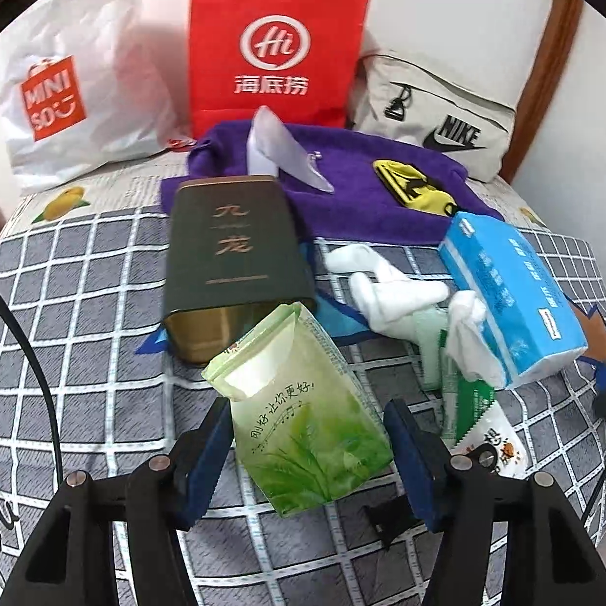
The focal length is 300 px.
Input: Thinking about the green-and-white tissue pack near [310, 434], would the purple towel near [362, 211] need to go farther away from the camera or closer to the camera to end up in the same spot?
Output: closer
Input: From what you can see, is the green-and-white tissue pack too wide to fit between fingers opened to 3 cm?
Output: yep
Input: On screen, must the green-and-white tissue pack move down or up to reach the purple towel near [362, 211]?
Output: up
